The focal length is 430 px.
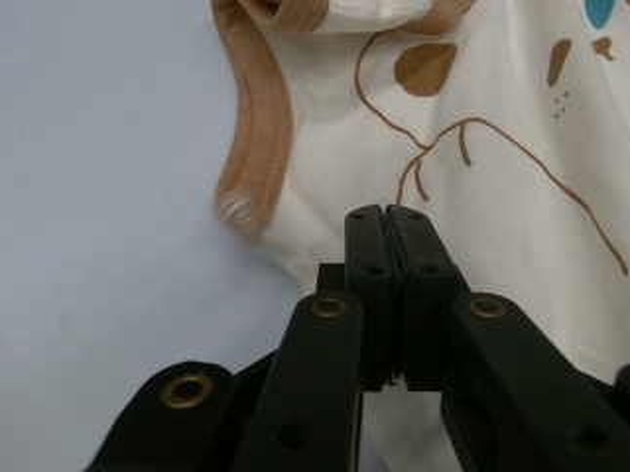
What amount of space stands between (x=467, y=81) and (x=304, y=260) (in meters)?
0.072

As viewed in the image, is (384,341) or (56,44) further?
(56,44)

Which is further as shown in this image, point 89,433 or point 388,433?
point 89,433

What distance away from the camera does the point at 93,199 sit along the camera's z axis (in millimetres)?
134

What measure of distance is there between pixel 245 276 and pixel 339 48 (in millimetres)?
74

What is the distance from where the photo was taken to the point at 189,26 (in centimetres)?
16.1

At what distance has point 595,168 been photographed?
0.329 ft

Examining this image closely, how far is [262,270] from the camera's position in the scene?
10.9 cm

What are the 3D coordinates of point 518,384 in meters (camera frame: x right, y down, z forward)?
(0.026, 0.019, 0.053)

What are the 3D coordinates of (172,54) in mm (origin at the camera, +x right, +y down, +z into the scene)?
(-50, -65, 156)

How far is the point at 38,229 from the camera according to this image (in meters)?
0.132

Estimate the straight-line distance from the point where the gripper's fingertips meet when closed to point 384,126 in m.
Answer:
0.033

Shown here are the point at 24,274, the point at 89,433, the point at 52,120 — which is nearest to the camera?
the point at 89,433

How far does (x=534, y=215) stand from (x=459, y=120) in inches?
1.32

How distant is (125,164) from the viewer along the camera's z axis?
0.138m

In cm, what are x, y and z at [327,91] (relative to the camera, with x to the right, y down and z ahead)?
(0.4, -4.2, 12.4)

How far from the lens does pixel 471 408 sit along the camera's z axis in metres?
0.068

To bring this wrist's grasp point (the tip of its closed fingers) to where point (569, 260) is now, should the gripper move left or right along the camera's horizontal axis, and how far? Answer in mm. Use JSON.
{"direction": "right", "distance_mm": 40}

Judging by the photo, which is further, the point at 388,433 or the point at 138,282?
the point at 138,282

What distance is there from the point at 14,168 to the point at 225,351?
0.311 feet

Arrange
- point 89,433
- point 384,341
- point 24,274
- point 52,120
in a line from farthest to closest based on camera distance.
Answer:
point 52,120 → point 24,274 → point 89,433 → point 384,341

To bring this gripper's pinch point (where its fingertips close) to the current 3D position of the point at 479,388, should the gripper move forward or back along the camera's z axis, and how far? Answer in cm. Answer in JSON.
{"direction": "back", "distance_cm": 4.9}

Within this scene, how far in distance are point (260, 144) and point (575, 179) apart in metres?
0.081

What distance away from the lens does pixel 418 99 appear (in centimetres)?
12.0

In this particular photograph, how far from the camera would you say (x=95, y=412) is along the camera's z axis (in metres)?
0.108

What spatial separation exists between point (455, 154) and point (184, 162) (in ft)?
0.267

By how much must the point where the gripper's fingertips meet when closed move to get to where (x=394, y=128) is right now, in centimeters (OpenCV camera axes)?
(0.2, -3.2, 0.6)
